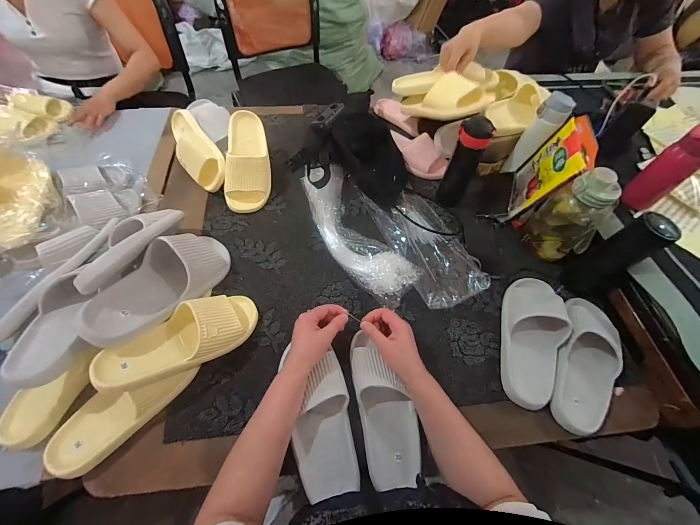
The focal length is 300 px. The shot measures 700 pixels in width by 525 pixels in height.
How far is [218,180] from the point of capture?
71.7 centimetres

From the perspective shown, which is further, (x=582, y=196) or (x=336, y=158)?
(x=336, y=158)

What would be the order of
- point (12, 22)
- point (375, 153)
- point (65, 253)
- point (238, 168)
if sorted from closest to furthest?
point (65, 253), point (238, 168), point (375, 153), point (12, 22)

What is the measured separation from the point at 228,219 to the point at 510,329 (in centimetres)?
65.8

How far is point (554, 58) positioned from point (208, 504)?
4.774 ft

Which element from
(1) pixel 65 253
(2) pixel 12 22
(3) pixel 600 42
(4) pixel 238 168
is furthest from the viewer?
(3) pixel 600 42

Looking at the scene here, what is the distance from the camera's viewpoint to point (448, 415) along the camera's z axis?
45.2 centimetres

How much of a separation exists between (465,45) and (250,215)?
2.153ft

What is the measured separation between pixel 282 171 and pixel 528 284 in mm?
650

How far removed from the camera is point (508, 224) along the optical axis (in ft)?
2.405

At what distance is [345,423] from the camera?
0.484 meters

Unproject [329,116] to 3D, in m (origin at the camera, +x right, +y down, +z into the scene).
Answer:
(-0.049, -0.353, 0.732)

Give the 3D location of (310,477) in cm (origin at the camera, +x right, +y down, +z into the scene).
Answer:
(-5.9, 32.0, 44.9)

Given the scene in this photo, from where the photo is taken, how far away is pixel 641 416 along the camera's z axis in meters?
0.541

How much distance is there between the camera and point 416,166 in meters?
0.819

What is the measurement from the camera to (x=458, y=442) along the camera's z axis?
1.434 ft

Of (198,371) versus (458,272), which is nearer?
(198,371)

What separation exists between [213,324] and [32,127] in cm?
83.4

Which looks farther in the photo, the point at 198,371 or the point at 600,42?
the point at 600,42

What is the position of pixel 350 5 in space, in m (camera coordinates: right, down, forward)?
(0.001, -1.409, 1.650)

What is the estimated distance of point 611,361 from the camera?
0.540m

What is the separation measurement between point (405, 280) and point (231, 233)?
1.346 ft

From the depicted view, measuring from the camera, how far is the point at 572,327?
55.6 centimetres
